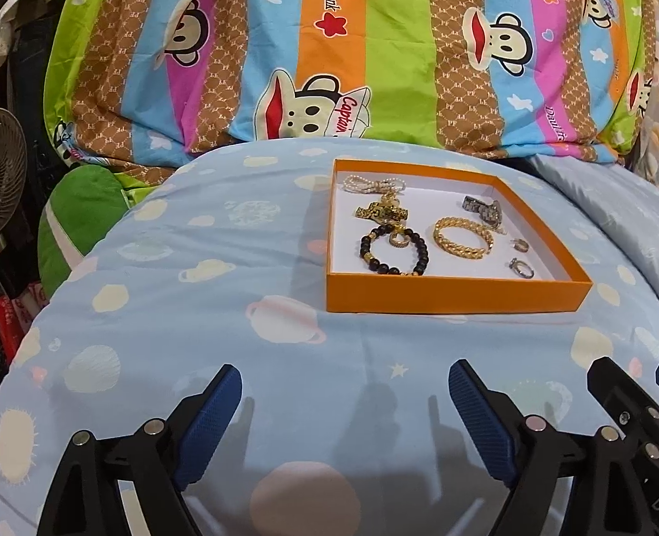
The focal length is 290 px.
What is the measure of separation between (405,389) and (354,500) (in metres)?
0.064

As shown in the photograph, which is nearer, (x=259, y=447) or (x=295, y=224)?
(x=259, y=447)

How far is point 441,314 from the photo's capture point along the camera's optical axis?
0.588 ft

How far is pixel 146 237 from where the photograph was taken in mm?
250

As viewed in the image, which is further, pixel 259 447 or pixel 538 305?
pixel 538 305

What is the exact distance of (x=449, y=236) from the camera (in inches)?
10.01

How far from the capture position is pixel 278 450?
0.115m

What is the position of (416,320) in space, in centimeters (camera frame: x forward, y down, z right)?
(17.6, 3.3, 5.5)

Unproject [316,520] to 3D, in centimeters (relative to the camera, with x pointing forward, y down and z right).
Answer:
(8.9, 10.6, -0.7)

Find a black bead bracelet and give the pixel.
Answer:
[394, 254]

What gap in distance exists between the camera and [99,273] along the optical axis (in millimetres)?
208

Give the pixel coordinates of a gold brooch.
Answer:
[381, 211]

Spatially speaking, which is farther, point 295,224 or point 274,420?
point 295,224

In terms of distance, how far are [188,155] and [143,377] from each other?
0.529 meters

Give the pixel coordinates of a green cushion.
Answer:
[80,211]

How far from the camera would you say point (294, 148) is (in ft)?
1.438

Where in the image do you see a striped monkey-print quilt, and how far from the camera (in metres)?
[342,59], 0.460 metres

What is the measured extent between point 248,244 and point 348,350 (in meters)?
0.129

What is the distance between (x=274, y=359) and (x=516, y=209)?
0.947 feet

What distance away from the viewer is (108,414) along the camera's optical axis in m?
0.117

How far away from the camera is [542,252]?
0.227m

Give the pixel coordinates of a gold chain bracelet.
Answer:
(462,238)

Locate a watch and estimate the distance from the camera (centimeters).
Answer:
(481,207), 29.1 centimeters
